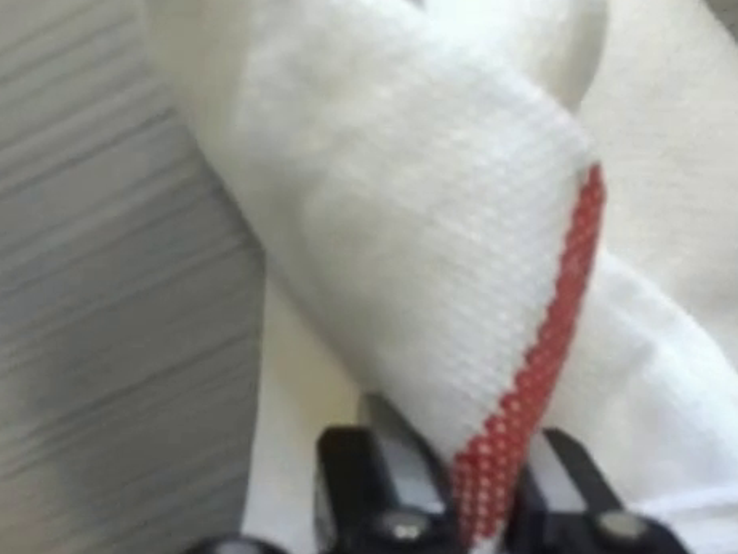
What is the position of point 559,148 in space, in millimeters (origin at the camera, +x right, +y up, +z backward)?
(22, 15, -146)

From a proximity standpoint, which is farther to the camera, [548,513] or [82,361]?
[82,361]

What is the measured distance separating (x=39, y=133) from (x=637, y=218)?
0.313ft

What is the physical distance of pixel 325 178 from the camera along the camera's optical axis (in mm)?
147

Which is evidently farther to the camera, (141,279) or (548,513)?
(141,279)

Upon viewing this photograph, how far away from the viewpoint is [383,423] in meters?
0.161

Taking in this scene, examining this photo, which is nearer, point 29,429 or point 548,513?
point 548,513

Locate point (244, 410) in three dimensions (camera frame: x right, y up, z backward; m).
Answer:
(-0.022, -0.024, -0.204)

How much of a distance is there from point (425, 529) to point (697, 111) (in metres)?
0.087

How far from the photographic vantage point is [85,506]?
20.3cm

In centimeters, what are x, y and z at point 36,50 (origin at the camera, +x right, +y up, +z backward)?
(-5.4, 3.7, -18.9)

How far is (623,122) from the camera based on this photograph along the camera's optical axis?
0.593 feet

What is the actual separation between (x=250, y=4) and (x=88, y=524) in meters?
0.103

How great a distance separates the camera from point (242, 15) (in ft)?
0.480

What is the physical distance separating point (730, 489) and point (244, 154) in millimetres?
81

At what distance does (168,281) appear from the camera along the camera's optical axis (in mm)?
198

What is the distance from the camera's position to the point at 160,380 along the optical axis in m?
0.201

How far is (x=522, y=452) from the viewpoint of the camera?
0.148 metres

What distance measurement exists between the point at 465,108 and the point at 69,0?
0.078m

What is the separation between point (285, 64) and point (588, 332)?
0.057m

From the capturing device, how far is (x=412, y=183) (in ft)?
0.474
